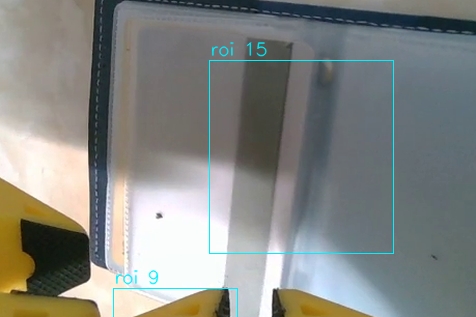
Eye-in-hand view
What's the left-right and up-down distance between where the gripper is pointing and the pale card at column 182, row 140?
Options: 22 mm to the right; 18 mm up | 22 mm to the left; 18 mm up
22 mm to the left; 18 mm up
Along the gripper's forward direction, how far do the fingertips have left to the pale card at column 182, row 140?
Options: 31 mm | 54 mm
54 mm
